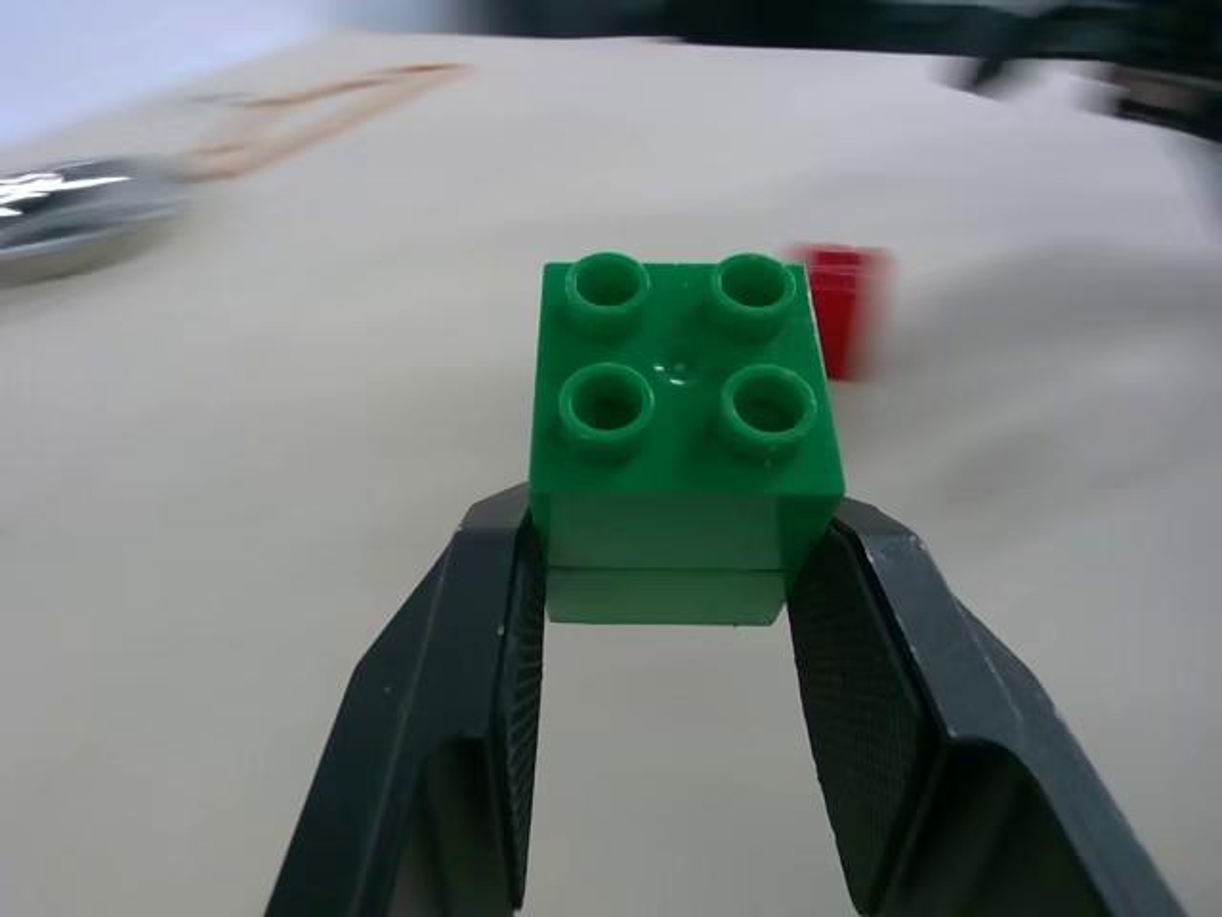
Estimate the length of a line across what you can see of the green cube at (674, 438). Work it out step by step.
True size ≈ 3.3 cm
Edge pixels: (532, 437), (837, 441)
Size in the image = sqrt((837 - 532)^2 + (441 - 437)^2) = 305 px
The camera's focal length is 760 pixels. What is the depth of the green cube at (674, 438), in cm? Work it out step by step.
Depth = focal length * true size / size in the image = 760 * 3.3 / 305 = 8.2 cm
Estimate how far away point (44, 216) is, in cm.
41.2
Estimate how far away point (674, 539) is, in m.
0.09
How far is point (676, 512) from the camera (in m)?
0.08
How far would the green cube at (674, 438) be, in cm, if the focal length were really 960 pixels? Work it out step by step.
Depth = focal length * true size / size in the image = 960 * 3.3 / 305 = 10.4 cm
